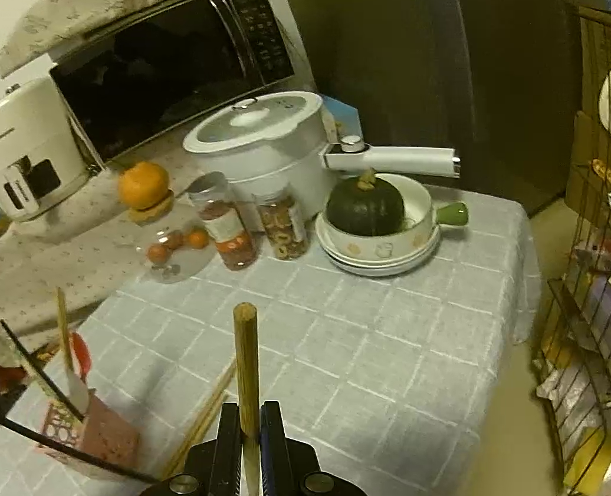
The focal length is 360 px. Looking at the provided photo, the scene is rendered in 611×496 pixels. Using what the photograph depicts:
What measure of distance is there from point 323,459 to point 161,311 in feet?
1.117

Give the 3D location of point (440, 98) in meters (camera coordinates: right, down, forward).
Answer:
(0.268, -0.301, 0.636)

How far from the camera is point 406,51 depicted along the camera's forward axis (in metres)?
0.643

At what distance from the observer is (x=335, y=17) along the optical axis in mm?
765

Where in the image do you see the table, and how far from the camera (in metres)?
[368, 354], 0.388 metres

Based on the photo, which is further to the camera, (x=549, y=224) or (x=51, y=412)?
(x=549, y=224)

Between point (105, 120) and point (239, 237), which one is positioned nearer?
point (239, 237)

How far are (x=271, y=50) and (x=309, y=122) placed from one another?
0.286m

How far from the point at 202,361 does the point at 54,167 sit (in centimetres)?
55.7

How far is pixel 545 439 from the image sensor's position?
0.456 meters

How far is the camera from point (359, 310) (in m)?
0.440

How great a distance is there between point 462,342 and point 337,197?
0.230m

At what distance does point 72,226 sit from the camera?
2.242 ft

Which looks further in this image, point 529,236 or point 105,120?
point 105,120

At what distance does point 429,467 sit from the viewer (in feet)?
0.908

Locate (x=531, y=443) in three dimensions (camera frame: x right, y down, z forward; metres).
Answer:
(0.399, 0.296, 0.460)

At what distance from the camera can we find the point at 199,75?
638mm

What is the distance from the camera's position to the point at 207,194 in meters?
0.474
